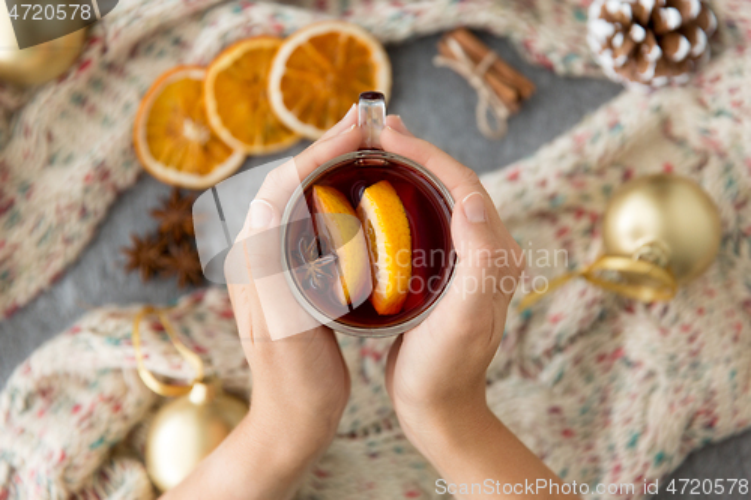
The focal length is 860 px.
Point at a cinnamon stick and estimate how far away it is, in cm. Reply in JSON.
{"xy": [496, 65], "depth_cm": 49.2}
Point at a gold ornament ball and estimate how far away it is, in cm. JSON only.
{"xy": [664, 224], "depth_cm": 44.0}
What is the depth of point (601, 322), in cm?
47.5
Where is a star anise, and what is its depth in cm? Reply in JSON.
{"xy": [176, 216], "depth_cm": 47.6}
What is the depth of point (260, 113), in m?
0.480
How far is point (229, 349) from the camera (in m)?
0.457
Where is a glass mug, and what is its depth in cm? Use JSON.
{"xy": [359, 242], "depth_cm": 34.3}
